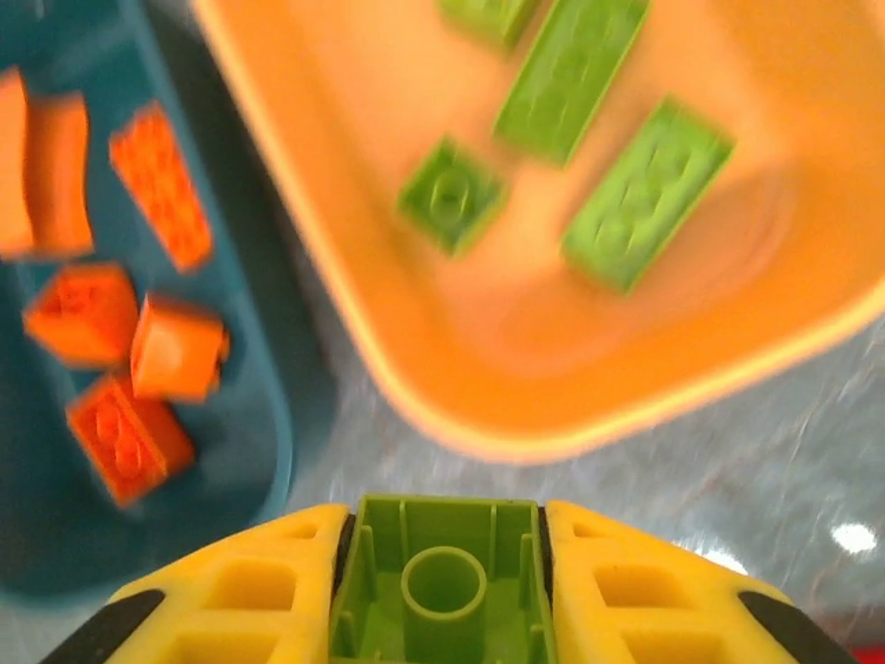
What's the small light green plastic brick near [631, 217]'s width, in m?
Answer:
0.031 m
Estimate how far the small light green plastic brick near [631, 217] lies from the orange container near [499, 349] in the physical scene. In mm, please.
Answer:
70 mm
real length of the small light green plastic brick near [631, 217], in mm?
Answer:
64 mm
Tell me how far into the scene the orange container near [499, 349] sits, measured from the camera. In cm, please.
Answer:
21.7 cm
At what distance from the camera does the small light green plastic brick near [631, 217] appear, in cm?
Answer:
19.3 cm
